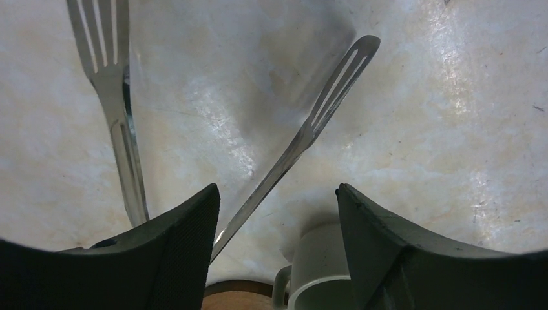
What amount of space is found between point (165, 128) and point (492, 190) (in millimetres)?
216

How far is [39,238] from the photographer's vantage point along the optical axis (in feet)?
0.775

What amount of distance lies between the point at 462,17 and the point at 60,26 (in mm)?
207

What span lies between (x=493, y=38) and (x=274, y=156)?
13.2 cm

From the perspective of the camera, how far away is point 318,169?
183mm

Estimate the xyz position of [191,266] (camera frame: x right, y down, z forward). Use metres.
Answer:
(-0.031, 0.040, 0.099)

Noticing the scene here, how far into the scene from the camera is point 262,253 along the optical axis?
227 millimetres

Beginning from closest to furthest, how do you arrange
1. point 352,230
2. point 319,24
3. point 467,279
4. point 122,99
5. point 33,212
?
point 467,279, point 352,230, point 319,24, point 122,99, point 33,212

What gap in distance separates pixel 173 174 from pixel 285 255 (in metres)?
0.109

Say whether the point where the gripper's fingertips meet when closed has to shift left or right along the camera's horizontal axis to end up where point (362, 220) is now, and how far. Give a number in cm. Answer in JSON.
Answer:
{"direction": "right", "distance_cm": 3.1}

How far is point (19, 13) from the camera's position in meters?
0.146

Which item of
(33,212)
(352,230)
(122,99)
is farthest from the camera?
(33,212)

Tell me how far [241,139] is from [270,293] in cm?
14.7

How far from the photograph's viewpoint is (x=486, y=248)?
20.8cm

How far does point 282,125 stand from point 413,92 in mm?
75

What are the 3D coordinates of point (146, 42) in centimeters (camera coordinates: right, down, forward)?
(-7.1, -6.1, 14.9)

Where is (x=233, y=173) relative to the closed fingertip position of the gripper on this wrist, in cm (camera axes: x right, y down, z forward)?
(-3.0, -0.7, 3.9)

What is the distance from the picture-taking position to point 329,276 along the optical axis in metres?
0.155

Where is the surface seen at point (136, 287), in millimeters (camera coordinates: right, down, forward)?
(-32, 30, 62)

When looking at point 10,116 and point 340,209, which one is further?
point 10,116

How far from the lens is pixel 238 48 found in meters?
0.148

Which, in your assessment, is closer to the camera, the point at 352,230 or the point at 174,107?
the point at 352,230

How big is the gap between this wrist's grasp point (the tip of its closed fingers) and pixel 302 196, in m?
0.049

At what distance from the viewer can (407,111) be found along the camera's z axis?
159 millimetres

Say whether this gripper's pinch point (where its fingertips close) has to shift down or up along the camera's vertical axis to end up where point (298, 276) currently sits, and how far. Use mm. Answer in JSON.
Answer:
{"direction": "down", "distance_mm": 55}

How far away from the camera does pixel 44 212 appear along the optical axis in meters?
0.220

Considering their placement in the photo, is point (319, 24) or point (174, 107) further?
point (174, 107)
